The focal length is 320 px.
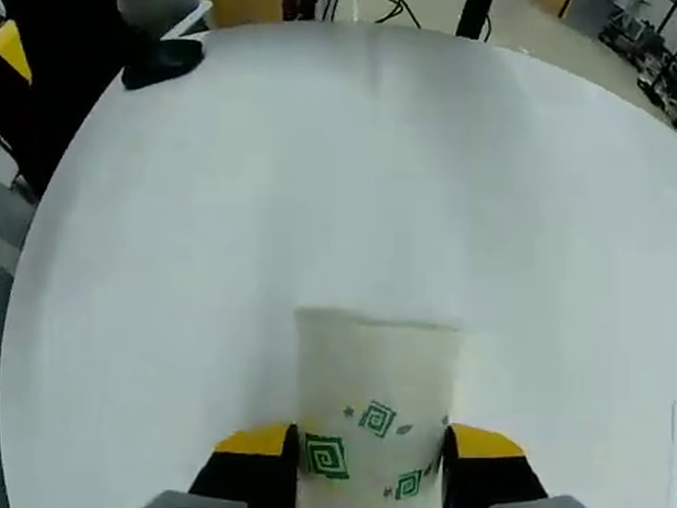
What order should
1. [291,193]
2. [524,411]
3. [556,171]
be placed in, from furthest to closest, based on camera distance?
[556,171], [291,193], [524,411]

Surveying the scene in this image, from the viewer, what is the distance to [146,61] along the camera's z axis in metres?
0.259

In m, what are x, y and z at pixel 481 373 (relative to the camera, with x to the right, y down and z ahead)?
(0.081, 0.068, 0.161)

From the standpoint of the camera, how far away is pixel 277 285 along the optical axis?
182mm

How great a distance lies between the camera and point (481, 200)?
214 mm

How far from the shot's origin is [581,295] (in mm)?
182

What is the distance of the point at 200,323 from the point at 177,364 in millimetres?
28

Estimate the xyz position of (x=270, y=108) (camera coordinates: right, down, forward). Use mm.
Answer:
(-60, -123, 248)

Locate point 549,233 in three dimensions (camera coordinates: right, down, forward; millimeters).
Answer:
(159, -18, 204)

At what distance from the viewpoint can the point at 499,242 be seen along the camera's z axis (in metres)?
0.198

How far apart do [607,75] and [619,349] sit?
3.535m

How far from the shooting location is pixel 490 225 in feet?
0.669

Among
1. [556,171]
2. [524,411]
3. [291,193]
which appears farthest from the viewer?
[556,171]

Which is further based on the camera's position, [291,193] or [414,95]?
[414,95]

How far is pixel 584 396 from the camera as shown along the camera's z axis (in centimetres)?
15.1

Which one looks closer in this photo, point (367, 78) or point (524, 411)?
point (524, 411)

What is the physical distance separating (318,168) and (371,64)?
155 millimetres

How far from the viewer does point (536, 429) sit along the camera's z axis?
0.473 feet

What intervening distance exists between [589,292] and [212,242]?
26.9 cm

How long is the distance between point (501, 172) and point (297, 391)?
0.217 metres

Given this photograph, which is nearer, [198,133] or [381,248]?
[381,248]

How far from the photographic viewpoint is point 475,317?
17.6 centimetres

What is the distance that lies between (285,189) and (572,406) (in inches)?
9.53
